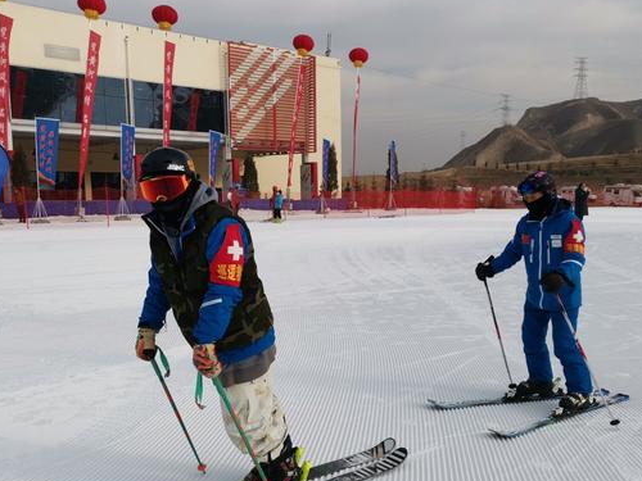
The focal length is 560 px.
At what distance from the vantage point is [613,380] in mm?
3878

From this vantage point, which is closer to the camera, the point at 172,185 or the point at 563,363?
the point at 172,185

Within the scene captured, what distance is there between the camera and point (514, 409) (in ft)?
11.2

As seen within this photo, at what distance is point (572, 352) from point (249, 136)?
32.2 m

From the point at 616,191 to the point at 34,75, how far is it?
3422cm

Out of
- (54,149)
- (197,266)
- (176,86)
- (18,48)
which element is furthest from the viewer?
(176,86)

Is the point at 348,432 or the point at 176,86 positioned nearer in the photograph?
the point at 348,432

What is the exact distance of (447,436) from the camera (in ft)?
9.99

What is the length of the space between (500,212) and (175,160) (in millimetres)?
28810

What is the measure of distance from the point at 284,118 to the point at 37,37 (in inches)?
565

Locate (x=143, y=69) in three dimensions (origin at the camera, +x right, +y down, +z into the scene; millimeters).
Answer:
(-9489, -9107, 30206)

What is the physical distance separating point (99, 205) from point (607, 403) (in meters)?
23.5

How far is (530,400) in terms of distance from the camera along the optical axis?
11.7ft

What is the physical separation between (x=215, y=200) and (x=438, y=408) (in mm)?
2131

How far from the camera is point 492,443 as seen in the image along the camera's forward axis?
2.94m

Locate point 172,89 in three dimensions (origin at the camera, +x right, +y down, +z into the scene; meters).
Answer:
(-8.23, -8.41, 31.41)

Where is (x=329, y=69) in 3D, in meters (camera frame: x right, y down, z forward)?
(0.58, -11.85, 39.30)

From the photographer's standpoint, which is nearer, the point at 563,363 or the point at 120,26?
the point at 563,363

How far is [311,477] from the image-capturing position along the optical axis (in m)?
2.57

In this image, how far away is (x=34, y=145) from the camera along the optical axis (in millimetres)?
29867

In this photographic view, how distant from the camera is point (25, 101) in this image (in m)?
26.4

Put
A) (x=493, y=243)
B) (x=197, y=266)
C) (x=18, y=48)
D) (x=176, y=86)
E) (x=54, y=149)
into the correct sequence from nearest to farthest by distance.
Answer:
(x=197, y=266) → (x=493, y=243) → (x=54, y=149) → (x=18, y=48) → (x=176, y=86)

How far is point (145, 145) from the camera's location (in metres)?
32.5
